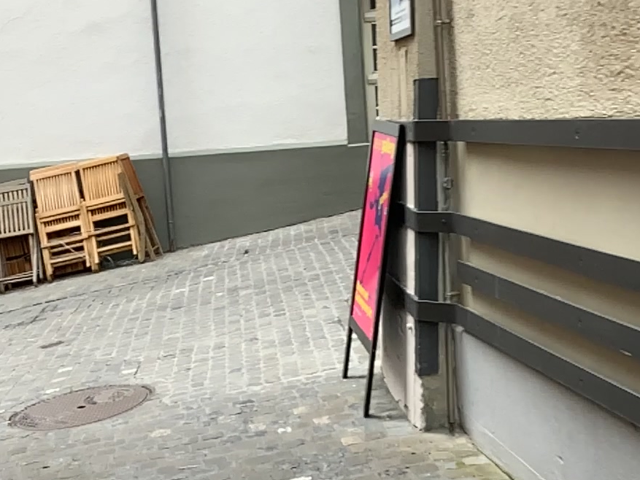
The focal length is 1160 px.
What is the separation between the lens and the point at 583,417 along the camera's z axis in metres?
3.54

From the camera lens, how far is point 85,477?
15.2ft

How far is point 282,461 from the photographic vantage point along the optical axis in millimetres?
4535

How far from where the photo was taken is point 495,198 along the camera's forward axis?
4.19 metres

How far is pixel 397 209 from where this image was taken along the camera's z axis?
15.9 ft

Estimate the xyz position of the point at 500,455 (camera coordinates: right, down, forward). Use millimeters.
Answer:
(649, 777, 4229)

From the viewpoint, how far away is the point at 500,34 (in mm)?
4083

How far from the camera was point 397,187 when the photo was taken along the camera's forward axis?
15.9 ft

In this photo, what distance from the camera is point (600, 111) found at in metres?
3.35

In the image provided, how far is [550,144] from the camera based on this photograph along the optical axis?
12.1ft
